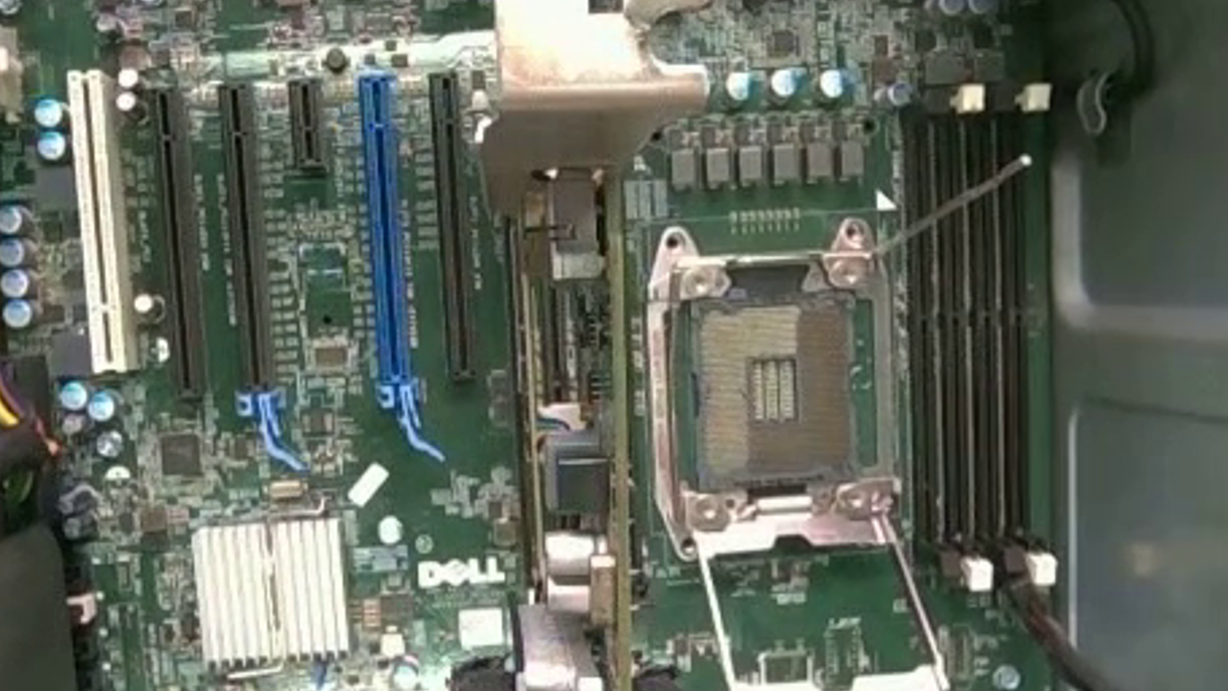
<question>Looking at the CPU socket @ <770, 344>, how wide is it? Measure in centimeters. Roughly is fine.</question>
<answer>8 centimeters</answer>
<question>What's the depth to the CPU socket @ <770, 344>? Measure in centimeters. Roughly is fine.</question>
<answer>33 centimeters</answer>
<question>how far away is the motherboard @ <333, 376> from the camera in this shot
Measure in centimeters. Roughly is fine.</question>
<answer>32 centimeters</answer>
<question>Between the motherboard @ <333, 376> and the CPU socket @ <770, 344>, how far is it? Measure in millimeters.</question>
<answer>134 millimeters</answer>
